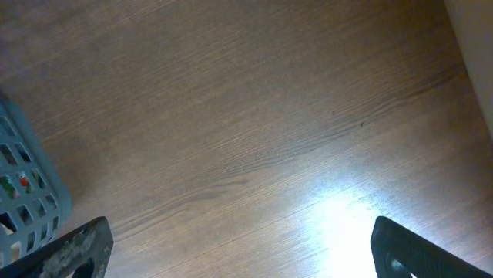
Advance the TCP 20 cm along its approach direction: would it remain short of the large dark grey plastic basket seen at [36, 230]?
Nope.

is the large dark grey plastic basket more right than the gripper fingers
Nope.

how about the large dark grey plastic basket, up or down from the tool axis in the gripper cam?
Down.

